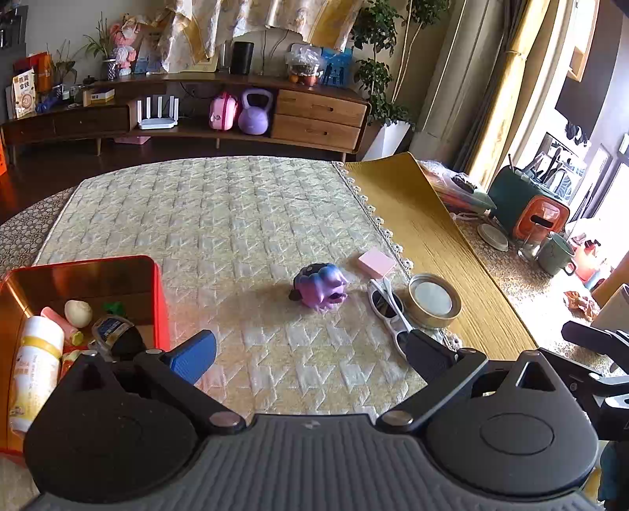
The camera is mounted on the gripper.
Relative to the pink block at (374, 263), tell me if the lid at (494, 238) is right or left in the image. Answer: right
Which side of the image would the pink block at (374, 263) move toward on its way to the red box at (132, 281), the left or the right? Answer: left
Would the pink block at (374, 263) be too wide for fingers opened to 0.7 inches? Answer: yes
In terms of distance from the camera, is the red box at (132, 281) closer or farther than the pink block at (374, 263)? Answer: closer
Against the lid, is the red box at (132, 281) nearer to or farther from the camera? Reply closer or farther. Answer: closer
